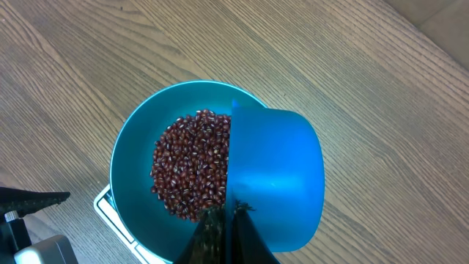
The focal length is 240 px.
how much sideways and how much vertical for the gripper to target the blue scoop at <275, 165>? Right 0.016m; up 0.024m
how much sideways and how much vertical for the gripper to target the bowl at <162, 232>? Left 0.071m; down 0.120m
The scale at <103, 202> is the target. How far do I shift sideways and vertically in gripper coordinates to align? Left 0.163m; down 0.135m
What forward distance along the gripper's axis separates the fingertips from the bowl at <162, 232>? 0.102m
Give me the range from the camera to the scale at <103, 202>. 0.298m
